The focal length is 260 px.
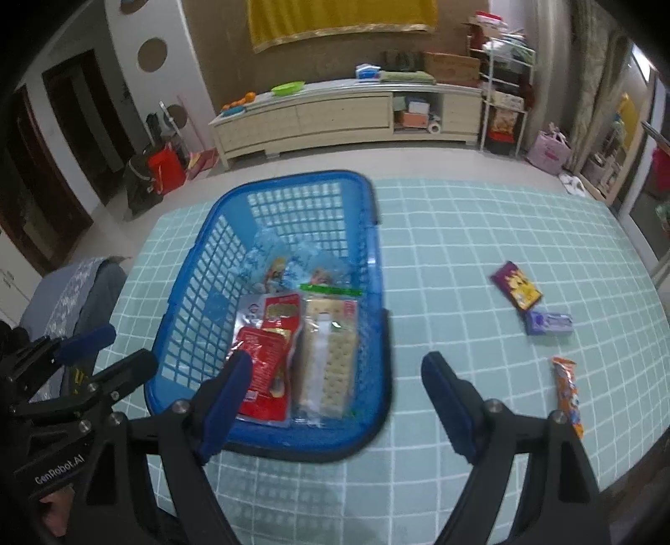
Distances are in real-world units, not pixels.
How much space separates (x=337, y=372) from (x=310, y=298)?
8.1cm

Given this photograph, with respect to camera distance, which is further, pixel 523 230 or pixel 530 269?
pixel 523 230

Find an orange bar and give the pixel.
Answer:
(568, 390)

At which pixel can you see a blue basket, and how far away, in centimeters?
[200, 272], 22.5 centimeters

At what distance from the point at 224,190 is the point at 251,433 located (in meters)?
1.458

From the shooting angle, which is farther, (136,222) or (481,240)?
(136,222)

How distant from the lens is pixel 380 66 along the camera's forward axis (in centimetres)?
112.7

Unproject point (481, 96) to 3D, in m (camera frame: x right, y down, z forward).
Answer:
(0.831, -1.083, 1.011)

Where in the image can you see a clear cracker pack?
(331,360)

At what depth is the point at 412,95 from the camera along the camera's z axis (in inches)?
44.10

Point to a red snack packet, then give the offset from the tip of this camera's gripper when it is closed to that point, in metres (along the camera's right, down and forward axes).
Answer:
(264,356), offset (-0.073, 0.034, 0.108)

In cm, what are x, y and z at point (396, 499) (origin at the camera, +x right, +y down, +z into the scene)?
(5.6, 20.5, 17.5)

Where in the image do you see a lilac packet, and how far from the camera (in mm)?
[548, 323], 231 mm

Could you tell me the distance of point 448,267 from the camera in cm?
31.8

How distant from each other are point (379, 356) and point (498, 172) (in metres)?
1.480

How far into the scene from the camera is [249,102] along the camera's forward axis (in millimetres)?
1137

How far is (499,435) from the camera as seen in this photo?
0.054 meters

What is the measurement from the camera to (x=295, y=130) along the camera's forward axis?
4.169 feet

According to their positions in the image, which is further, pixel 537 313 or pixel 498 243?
pixel 498 243

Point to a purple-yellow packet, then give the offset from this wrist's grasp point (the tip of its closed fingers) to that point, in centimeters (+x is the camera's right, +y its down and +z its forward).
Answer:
(517, 289), offset (23.0, -3.0, 14.3)

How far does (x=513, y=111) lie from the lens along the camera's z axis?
0.988 meters

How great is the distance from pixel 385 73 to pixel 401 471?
5.177 ft

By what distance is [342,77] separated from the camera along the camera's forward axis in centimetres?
124.5
